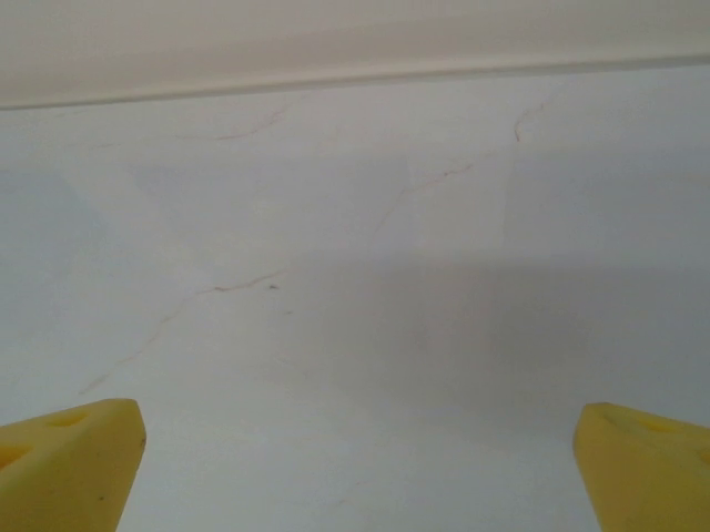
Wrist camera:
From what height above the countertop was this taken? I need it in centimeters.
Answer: 24.2
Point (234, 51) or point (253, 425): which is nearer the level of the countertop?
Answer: point (253, 425)
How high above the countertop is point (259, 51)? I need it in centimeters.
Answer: 2.7
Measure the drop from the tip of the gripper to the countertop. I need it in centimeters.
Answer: 14.6
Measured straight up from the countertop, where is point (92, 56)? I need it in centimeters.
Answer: 3.9
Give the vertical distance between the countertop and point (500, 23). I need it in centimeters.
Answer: 3.0
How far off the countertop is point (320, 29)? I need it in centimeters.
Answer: 4.1
